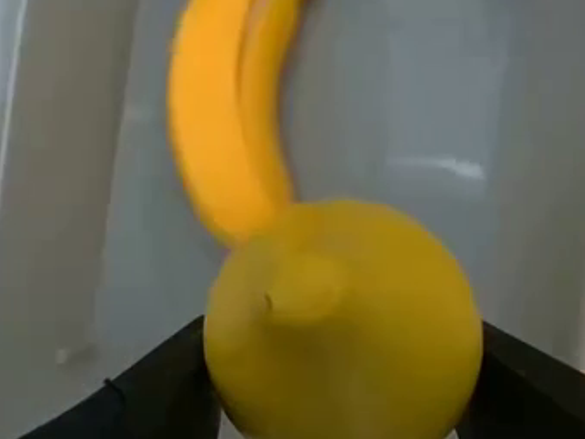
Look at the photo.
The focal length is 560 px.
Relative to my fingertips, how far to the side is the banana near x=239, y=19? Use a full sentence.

Taken left-right from the claw, the banana near x=239, y=19 is located 2.2 cm left.

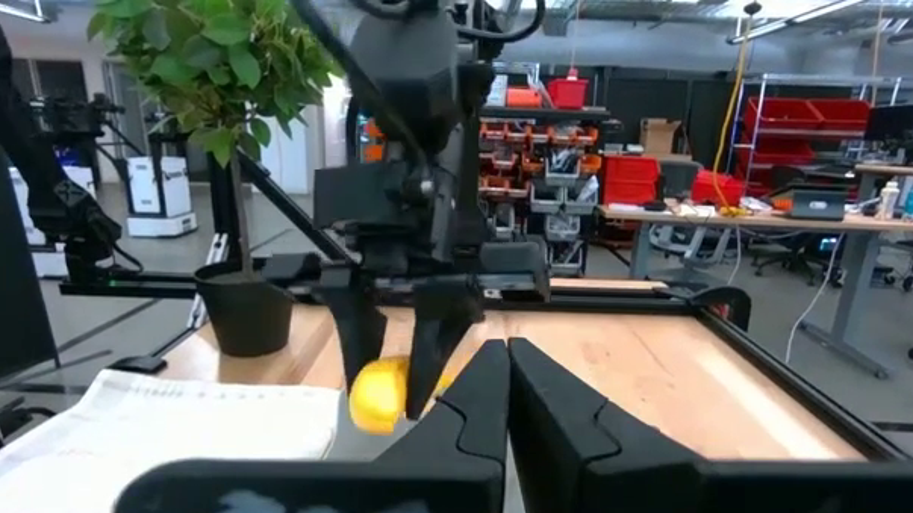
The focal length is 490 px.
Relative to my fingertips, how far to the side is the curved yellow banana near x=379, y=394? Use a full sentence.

Taken left-right from the claw, the curved yellow banana near x=379, y=394 is located 5.1 cm left.

